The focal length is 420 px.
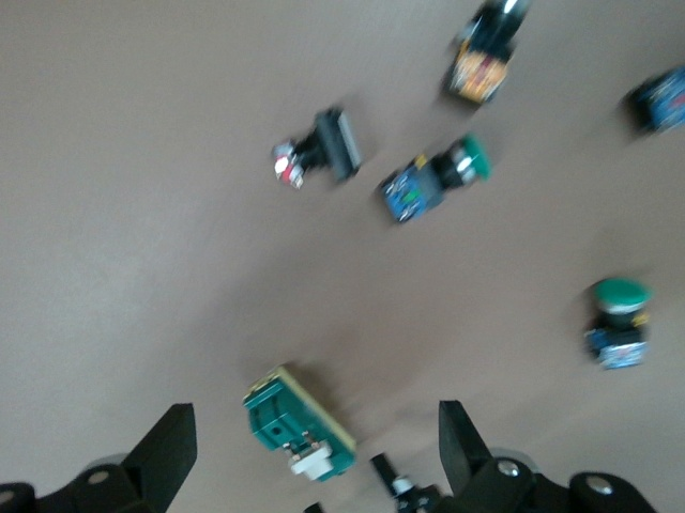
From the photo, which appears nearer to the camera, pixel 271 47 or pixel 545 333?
pixel 271 47

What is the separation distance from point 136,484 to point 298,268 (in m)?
0.258

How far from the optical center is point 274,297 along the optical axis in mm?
372

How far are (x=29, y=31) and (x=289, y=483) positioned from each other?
471mm

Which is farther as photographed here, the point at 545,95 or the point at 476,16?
the point at 545,95

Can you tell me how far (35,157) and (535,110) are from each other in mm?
397

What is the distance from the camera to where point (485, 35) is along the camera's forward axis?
0.905 ft

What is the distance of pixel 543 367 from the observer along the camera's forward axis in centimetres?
40.0

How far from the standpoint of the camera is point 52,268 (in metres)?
0.361

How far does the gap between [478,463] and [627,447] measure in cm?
44.1

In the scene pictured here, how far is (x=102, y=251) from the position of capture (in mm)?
356

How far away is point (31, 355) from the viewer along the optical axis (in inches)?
15.43

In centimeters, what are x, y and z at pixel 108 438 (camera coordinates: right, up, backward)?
(-24.6, -18.8, -42.7)

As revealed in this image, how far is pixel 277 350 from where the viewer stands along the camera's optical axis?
0.391m

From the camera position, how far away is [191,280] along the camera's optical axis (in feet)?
1.201

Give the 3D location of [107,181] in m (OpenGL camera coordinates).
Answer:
(-0.194, 0.063, -0.336)

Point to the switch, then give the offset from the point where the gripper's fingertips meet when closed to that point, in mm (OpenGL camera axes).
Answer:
[300, 423], offset (-29, -88, -204)

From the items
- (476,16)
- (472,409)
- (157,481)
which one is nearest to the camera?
(157,481)
